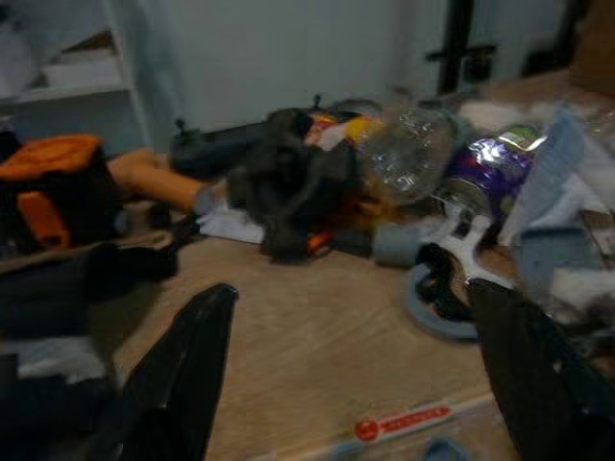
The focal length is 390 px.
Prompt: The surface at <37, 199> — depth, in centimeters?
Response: Close to 28.5 centimeters.

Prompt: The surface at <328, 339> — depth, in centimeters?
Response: Close to 24.6 centimeters.

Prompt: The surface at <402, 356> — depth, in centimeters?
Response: Close to 23.1 centimeters.

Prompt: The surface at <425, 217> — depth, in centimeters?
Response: Close to 33.7 centimeters.

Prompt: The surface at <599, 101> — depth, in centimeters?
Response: Close to 54.3 centimeters.

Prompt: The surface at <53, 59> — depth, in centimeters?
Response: Close to 118.0 centimeters.

